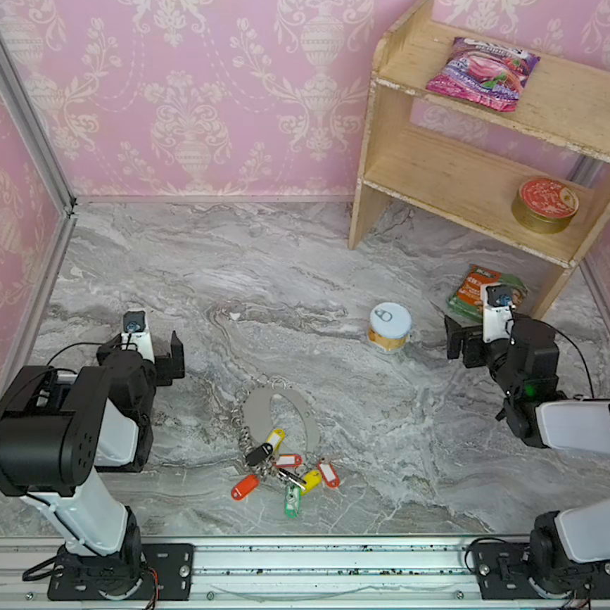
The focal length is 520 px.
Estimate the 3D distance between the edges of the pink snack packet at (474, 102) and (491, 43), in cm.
11.4
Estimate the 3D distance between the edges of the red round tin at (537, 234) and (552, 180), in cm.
10.2
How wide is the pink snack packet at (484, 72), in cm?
12.3
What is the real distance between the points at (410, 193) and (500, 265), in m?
0.31
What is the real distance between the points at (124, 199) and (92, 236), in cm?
13.9
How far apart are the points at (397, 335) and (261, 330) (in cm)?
25.9
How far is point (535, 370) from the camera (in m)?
0.71
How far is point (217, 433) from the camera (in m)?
0.88
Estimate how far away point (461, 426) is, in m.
0.89
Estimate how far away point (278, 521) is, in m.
0.80
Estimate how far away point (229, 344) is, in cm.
99.1
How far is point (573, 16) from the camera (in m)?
0.94
